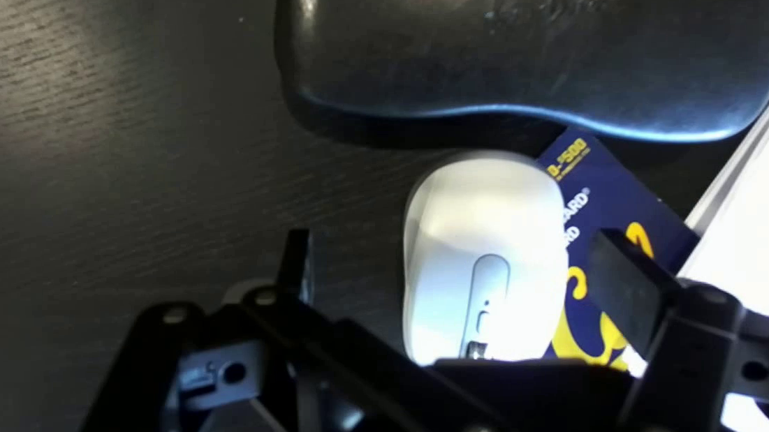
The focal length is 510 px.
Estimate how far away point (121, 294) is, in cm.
23.2
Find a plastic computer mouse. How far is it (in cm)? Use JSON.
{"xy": [486, 258], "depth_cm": 18.5}
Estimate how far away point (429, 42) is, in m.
0.165
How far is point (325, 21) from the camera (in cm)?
16.6
